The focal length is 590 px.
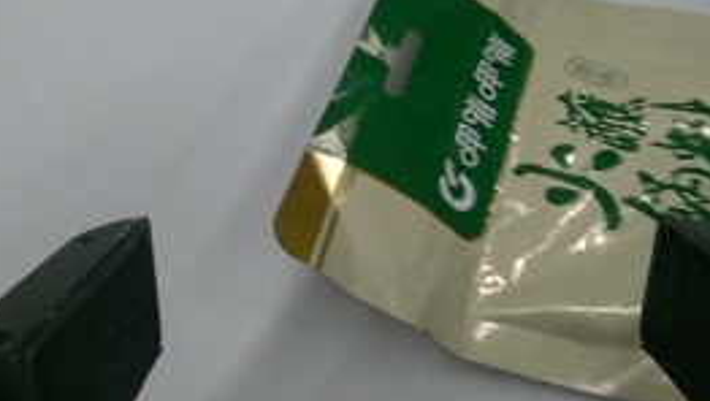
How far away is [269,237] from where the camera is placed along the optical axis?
0.497 feet

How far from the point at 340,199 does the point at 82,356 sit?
0.068 m

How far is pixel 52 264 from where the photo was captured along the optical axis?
0.076 meters

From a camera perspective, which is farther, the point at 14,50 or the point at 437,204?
the point at 14,50

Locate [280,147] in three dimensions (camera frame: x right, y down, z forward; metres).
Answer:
(-0.021, -0.015, 0.165)

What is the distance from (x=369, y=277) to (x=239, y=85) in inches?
3.28

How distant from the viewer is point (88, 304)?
0.071 m

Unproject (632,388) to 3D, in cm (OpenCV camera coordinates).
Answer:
(6.0, 4.1, 12.7)

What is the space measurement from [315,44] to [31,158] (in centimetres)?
9.0

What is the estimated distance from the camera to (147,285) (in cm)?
8.9

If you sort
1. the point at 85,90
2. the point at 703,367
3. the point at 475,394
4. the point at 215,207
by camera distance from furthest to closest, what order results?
the point at 85,90
the point at 215,207
the point at 475,394
the point at 703,367

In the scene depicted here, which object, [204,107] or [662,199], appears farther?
[204,107]

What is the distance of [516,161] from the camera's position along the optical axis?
157 millimetres

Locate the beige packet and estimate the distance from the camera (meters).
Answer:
(630,212), 0.144 meters

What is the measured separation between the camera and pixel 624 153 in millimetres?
155

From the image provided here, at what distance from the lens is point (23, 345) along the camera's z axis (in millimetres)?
59

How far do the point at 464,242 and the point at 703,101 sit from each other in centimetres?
7.8

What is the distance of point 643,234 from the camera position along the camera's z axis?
14.0cm
